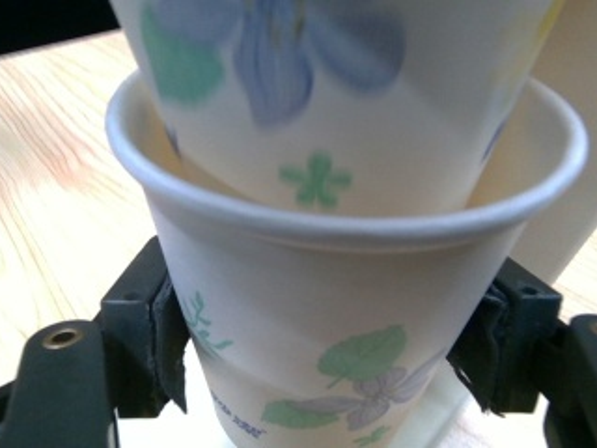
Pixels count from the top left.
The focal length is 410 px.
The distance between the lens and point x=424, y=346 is 64 mm.
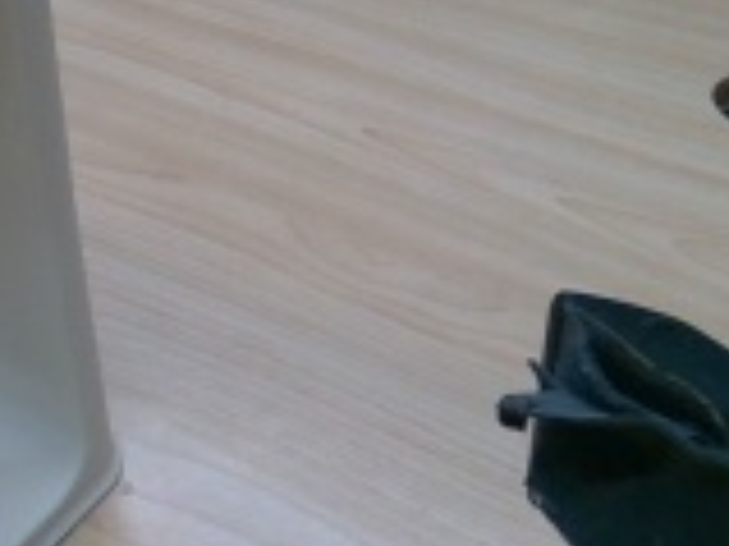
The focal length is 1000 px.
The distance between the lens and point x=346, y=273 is 317 mm.
